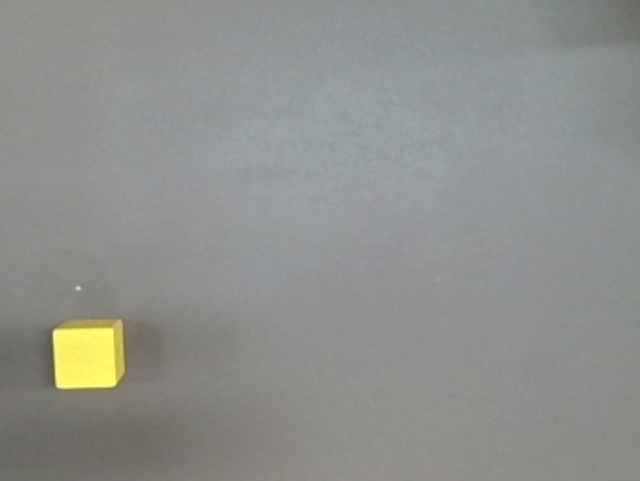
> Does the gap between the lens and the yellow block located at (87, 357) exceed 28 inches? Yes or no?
no
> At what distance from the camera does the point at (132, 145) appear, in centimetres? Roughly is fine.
59 centimetres
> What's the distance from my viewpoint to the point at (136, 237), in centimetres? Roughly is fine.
60 centimetres
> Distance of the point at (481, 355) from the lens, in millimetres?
635 millimetres
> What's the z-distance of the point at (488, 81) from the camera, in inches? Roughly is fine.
25 inches
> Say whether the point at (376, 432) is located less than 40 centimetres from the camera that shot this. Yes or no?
no
